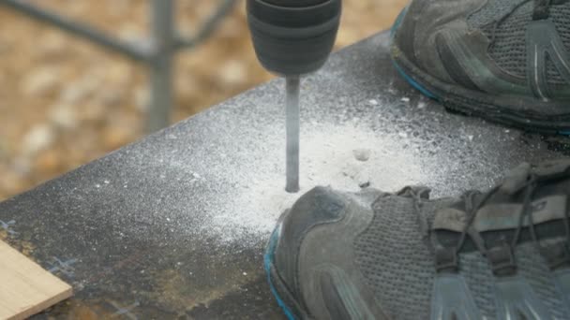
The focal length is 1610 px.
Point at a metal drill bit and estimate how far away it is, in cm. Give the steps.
Position in the image: (292, 133)
Opposite edges: (292, 77), (292, 192)
Span in the image = 192 - 77 = 115 px
Real span: about 5.6 cm
Depth = focal length * real span / span in the image = 1610 * 5.6 / 115 = 78.4 cm
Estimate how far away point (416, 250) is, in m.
0.696
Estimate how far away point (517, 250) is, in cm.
68.3
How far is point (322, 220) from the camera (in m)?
0.711
